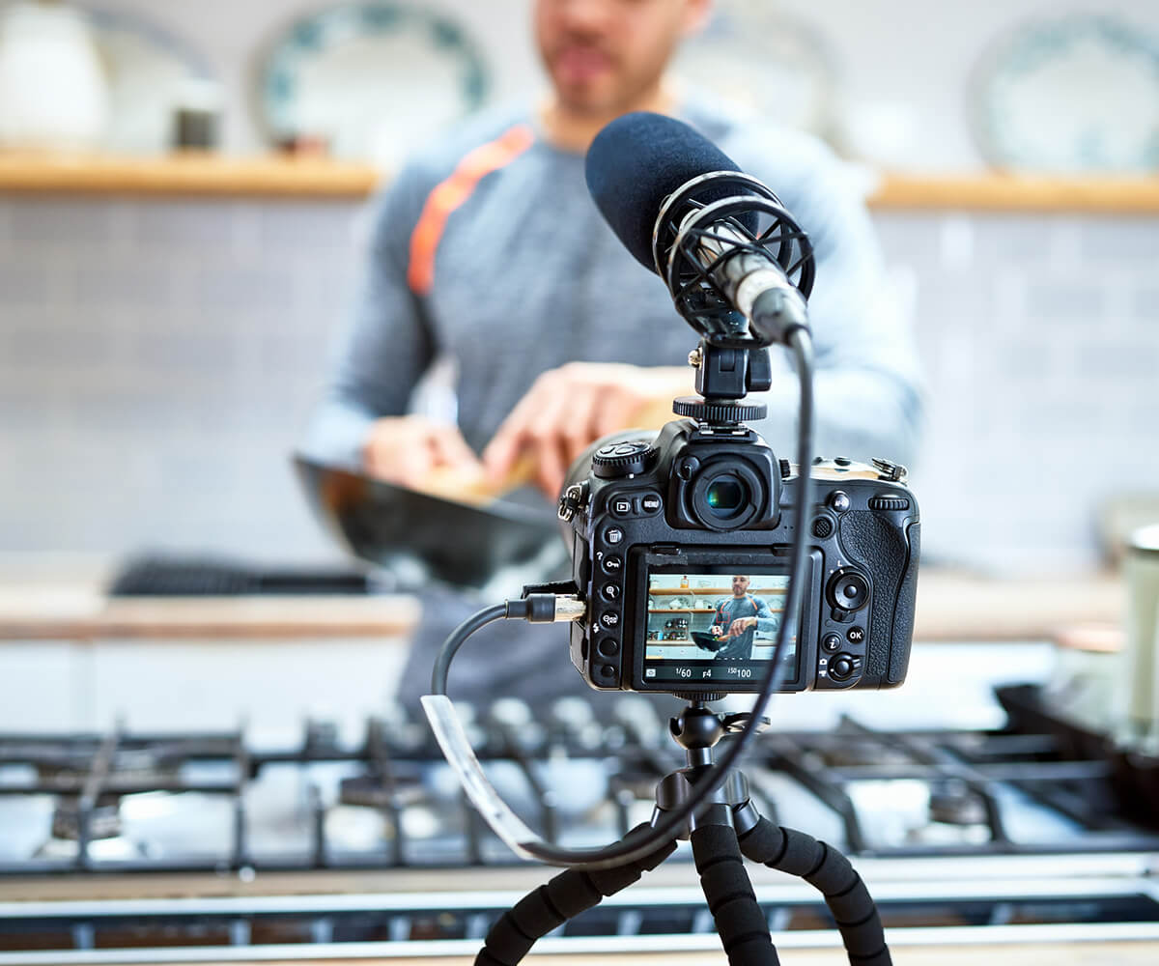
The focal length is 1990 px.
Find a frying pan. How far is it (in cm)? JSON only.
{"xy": [434, 532], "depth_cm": 167.9}
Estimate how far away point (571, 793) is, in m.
1.64
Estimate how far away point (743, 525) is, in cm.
102.5
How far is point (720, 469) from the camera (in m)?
1.02
